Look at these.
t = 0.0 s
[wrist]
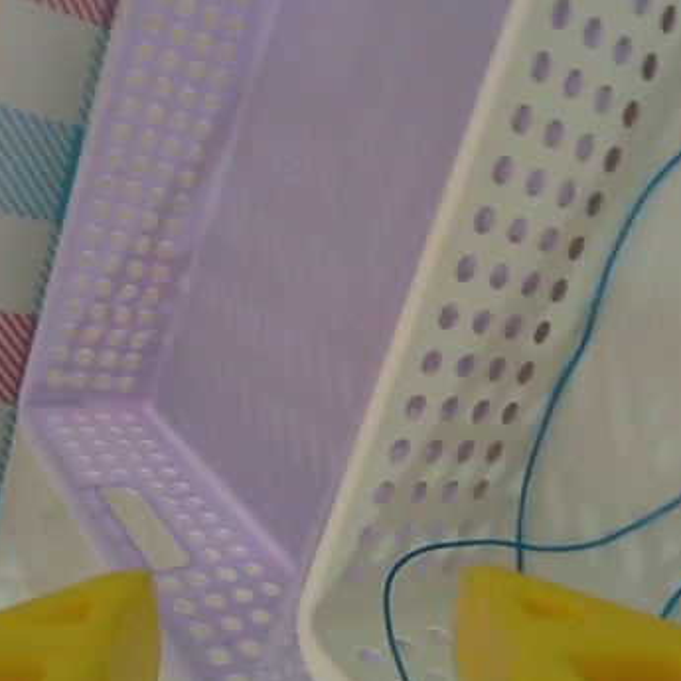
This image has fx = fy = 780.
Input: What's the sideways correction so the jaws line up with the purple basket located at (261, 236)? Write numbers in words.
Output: two centimetres to the left
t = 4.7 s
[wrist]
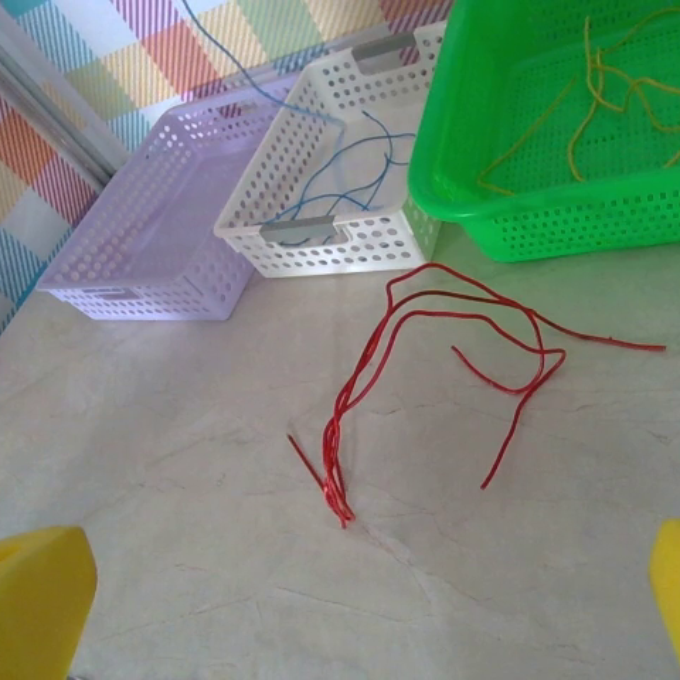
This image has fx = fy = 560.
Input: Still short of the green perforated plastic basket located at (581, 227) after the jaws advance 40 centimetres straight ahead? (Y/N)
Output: N
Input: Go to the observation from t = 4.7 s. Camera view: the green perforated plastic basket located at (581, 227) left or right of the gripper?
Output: right
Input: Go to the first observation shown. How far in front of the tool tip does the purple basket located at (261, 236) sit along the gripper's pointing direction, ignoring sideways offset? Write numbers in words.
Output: thirty-three centimetres
